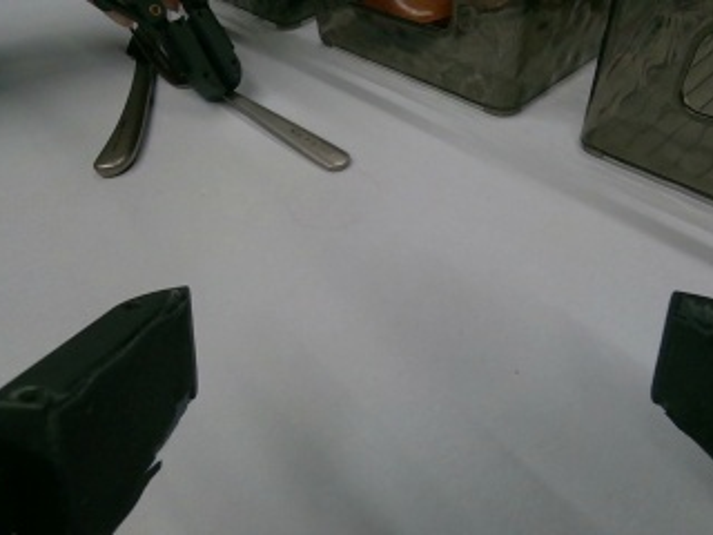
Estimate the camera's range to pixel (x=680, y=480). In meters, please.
Roughly 0.115 meters.
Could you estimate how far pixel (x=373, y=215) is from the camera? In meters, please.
Roughly 0.193 meters.
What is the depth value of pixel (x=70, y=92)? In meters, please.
Roughly 0.303 meters.
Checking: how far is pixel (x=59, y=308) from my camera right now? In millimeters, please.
Roughly 182 millimeters.
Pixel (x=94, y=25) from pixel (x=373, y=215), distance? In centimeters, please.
Roughly 31.9 centimeters.
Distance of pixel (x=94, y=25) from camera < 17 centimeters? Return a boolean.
False
